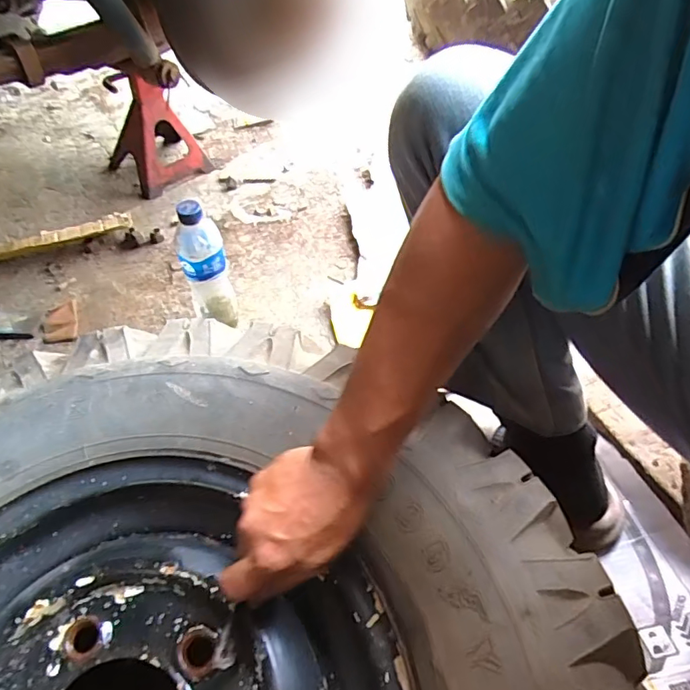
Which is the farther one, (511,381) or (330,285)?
(330,285)

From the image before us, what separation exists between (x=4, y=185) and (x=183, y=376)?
32.89 inches

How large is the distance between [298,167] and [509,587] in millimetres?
962

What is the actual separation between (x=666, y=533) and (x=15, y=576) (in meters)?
0.67

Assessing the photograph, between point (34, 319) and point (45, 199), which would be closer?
point (34, 319)

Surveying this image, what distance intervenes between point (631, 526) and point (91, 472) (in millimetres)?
590

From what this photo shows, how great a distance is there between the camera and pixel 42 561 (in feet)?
1.54

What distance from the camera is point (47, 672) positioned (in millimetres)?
396

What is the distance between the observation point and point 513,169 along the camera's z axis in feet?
1.02

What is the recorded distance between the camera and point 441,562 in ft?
1.32

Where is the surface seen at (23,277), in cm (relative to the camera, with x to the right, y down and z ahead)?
(-56.8, -12.0, 90.0)

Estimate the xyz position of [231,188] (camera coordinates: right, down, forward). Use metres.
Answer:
(-0.238, -0.325, 1.084)

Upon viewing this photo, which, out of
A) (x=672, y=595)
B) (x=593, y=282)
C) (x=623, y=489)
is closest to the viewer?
(x=593, y=282)

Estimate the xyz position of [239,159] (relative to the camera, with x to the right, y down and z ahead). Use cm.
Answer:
(-23.5, -40.8, 115.3)

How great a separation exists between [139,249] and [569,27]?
857mm

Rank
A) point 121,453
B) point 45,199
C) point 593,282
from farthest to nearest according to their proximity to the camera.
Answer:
point 45,199 > point 121,453 > point 593,282

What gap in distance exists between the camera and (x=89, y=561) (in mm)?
440

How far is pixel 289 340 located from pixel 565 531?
312 mm

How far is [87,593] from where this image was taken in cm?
43.0

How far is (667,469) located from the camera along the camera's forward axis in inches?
23.81

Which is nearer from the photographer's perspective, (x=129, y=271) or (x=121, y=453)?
(x=121, y=453)

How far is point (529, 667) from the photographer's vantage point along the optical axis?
0.36 m

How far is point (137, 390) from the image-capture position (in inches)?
19.90
